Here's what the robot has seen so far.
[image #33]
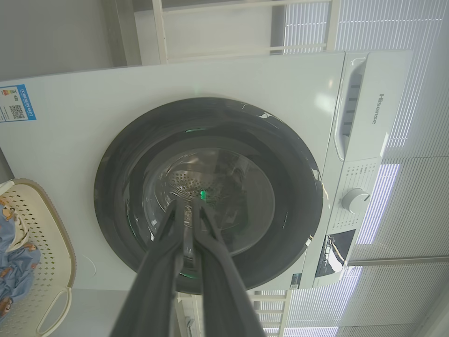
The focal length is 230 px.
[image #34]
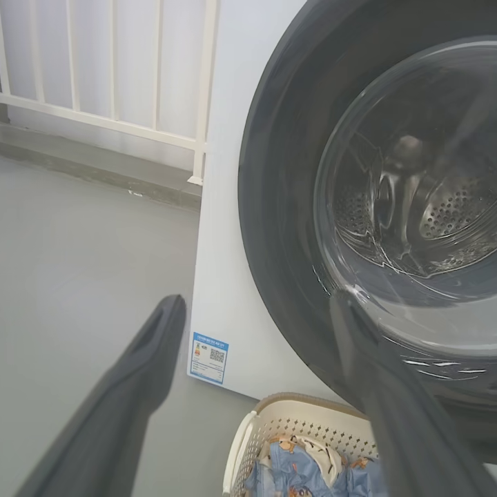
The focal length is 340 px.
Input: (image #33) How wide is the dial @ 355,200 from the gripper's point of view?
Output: The dial @ 355,200: about 53 millimeters.
